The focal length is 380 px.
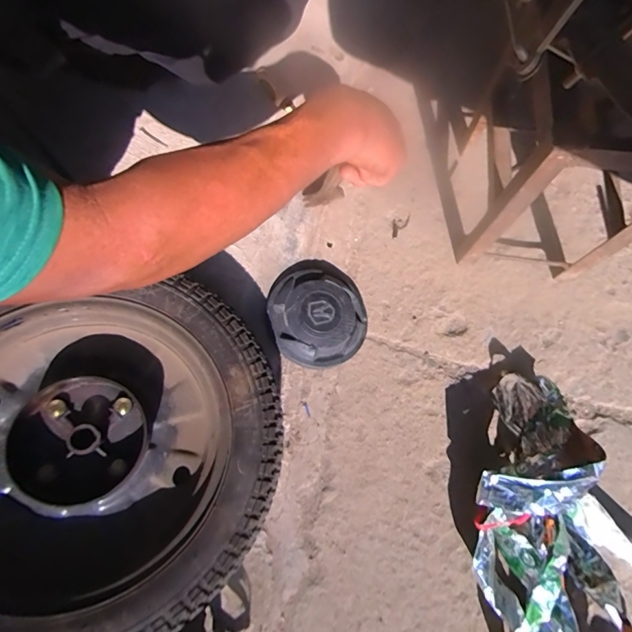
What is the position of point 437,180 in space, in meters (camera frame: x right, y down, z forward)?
(0.240, -0.269, 0.748)

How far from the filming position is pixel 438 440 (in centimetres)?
58.0

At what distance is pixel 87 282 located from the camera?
0.233m

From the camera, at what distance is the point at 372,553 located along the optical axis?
529mm

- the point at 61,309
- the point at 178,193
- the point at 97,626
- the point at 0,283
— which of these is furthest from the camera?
the point at 61,309

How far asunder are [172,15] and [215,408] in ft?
1.430

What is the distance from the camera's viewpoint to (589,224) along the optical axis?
724 millimetres

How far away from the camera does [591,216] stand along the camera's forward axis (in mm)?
732

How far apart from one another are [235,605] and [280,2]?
68.4cm

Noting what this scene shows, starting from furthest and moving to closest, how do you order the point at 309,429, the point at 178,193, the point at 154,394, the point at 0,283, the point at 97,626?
the point at 309,429
the point at 154,394
the point at 97,626
the point at 178,193
the point at 0,283

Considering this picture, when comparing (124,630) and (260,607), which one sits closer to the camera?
(124,630)

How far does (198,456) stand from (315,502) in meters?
0.185

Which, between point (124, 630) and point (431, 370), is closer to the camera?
point (124, 630)

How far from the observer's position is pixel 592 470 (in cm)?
47.2

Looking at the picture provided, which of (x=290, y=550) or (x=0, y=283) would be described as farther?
(x=290, y=550)

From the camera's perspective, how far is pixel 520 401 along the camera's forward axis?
0.555m

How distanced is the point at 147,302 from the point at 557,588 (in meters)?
0.603

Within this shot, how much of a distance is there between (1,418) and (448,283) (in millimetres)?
665

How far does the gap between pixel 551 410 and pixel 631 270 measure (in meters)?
0.361

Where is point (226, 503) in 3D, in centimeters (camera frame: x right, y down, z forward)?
(-10.3, 21.5, 43.4)

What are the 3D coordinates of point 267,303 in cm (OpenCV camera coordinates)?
(-7.6, -1.9, 59.7)

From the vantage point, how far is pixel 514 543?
1.662 ft

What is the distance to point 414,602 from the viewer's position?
0.510 meters
